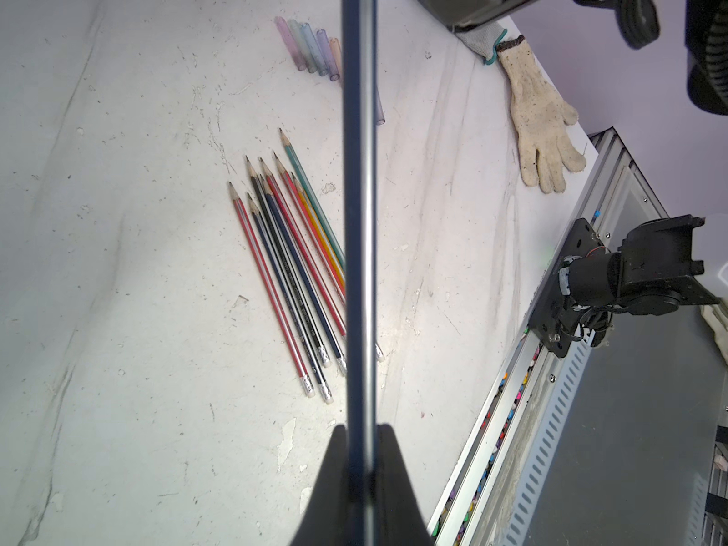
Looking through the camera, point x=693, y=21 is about 5.3 inches away.
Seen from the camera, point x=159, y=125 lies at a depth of 9.7 inches.
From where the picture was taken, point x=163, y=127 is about 9.7 inches away.
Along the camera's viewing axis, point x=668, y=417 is 20.1 inches out.
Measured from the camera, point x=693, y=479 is 20.5 inches away.
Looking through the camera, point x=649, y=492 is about 18.3 inches away.
